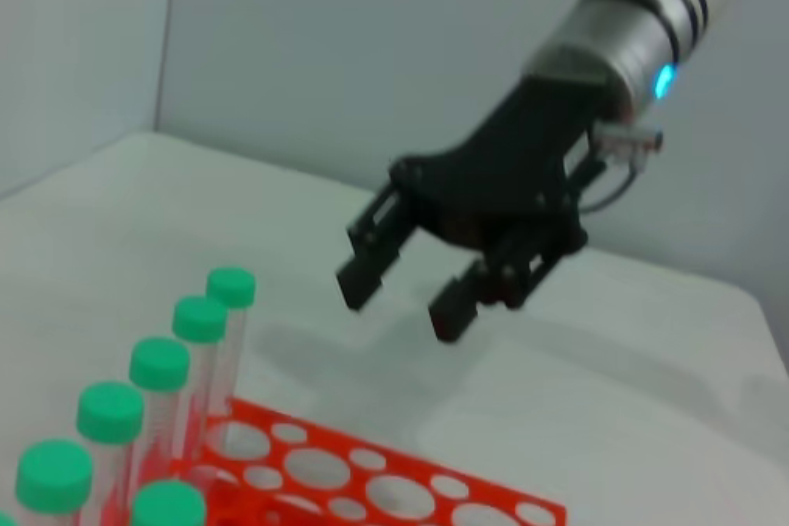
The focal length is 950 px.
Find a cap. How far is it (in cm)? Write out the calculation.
Position in the image: (168, 508)
Edge pixels: (131, 519), (204, 519)
Size in the image = 204 - 131 = 73 px
Actual size ≈ 2.0 cm
Depth = focal length * actual size / size in the image = 950 * 2.0 / 73 = 26.0 cm
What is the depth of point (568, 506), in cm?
49.7
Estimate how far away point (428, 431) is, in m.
0.538
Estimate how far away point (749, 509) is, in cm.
52.5
